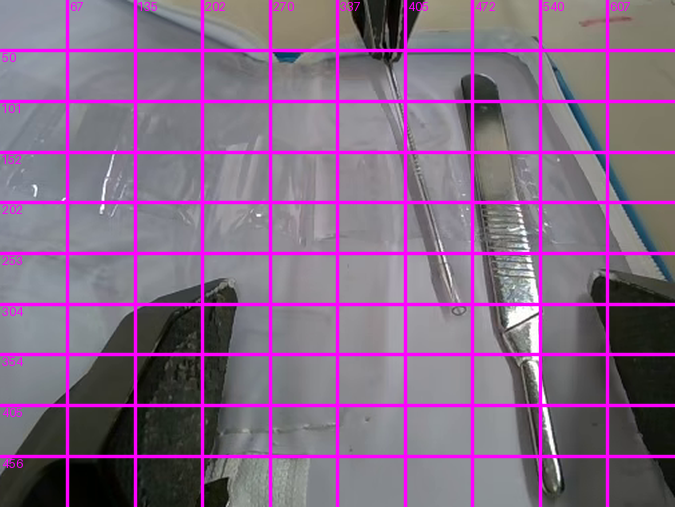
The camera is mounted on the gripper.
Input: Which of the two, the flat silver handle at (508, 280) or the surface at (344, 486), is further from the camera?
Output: The flat silver handle at (508, 280)
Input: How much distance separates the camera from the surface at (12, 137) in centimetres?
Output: 13.2 cm
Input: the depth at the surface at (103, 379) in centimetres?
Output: 6.5 cm
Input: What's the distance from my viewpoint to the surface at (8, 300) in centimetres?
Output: 10.1 cm
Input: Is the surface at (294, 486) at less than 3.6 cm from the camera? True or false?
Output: False
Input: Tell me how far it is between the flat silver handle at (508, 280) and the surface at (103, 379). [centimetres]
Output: 7.4 cm
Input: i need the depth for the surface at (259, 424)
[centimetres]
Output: 8.9 cm
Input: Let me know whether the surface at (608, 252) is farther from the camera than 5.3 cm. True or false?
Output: True
